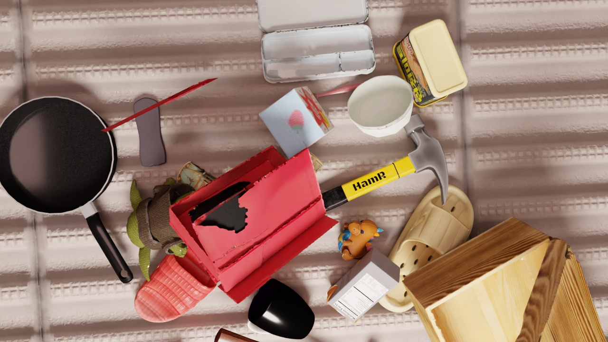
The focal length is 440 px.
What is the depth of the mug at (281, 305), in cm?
78.0
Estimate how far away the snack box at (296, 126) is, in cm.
75.2
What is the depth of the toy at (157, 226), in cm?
74.4
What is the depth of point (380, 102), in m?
0.745
